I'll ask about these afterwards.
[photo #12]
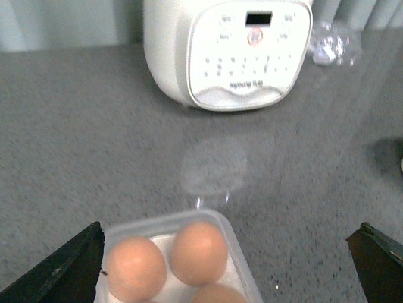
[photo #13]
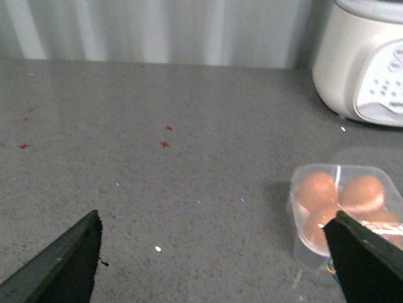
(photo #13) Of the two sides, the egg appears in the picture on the right.
